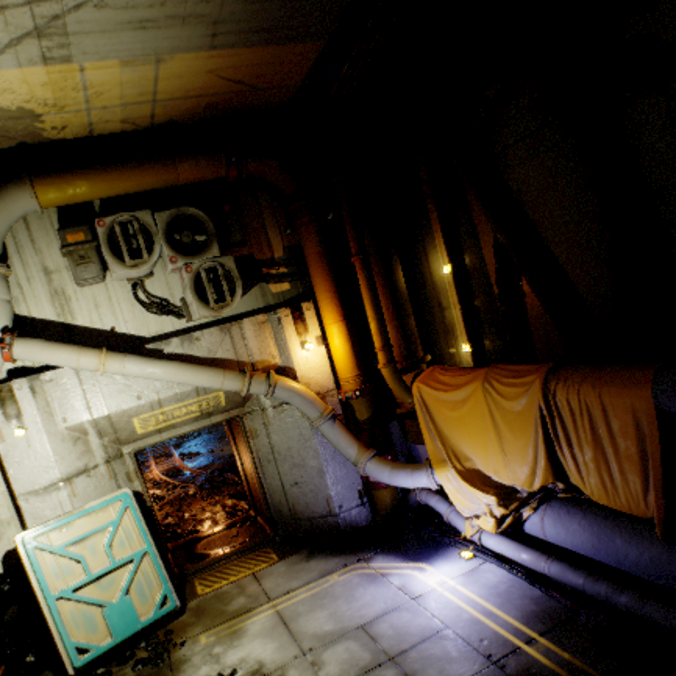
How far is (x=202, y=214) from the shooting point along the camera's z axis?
776 cm

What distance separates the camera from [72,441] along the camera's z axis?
7105 mm

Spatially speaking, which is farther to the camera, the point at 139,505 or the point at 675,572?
the point at 139,505

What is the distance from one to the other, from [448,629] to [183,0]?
23.7ft

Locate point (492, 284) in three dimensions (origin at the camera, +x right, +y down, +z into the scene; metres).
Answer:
(2.32, -0.75, 7.86)

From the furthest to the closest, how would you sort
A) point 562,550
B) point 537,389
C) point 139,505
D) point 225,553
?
point 225,553, point 139,505, point 562,550, point 537,389

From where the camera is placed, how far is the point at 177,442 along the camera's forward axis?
22.0 meters

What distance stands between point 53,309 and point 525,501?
7221 millimetres

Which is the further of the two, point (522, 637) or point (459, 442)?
point (459, 442)

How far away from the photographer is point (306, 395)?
26.4ft

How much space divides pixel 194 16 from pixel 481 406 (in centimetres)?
561

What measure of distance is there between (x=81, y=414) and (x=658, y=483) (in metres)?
7.18

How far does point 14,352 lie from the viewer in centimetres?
661

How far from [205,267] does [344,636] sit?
5.46 metres

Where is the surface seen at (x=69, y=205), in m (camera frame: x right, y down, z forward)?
(-4.07, -1.96, 7.59)

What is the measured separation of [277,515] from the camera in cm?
869

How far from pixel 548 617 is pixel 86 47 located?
786 centimetres

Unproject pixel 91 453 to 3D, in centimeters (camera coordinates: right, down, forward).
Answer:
(-379, 179, 730)

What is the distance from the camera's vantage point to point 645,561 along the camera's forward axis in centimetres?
497

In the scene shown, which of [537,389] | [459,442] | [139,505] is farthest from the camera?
[139,505]

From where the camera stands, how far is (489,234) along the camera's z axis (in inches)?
302

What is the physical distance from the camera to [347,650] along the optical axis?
5.35 m

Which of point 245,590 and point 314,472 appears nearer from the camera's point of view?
point 245,590
